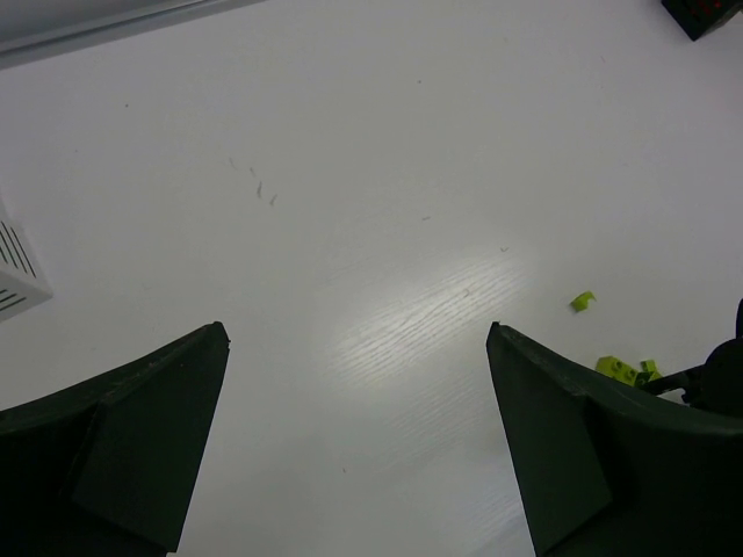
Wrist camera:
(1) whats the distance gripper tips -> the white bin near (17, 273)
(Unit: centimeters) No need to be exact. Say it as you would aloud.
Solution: thirty-three centimetres
